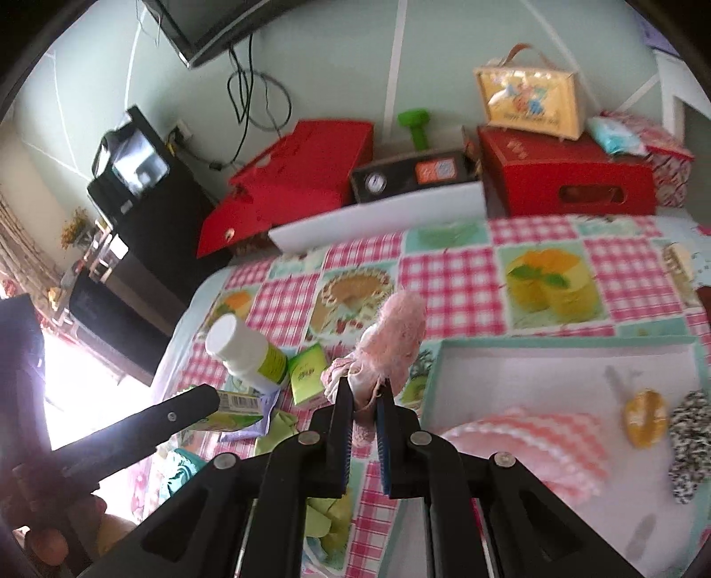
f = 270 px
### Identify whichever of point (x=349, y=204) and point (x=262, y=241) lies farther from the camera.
point (x=262, y=241)

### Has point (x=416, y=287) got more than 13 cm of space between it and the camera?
yes

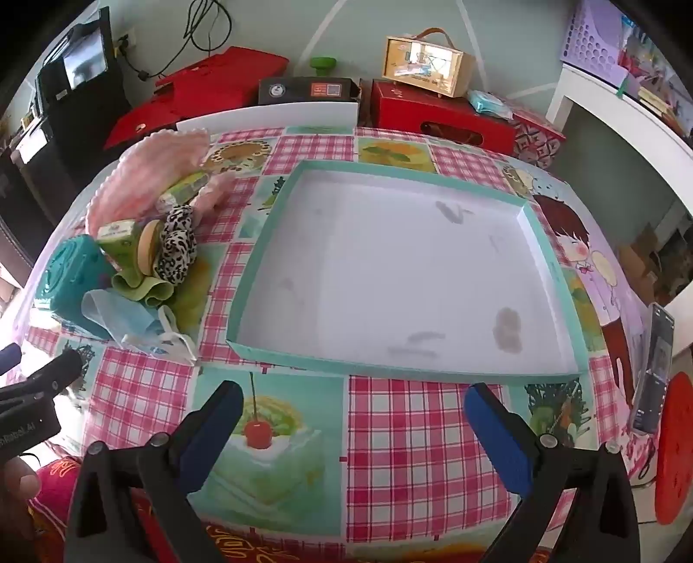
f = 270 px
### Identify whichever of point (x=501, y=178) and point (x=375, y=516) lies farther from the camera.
point (x=501, y=178)

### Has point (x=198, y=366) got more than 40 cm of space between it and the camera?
no

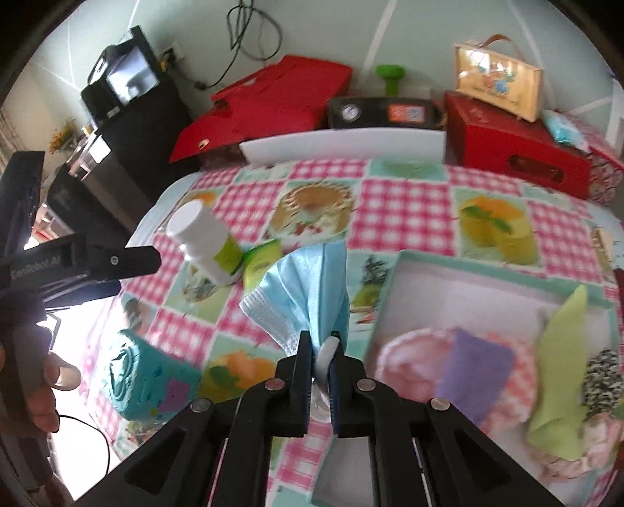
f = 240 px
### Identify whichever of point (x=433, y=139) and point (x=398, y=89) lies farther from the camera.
point (x=398, y=89)

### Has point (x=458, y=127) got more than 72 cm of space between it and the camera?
no

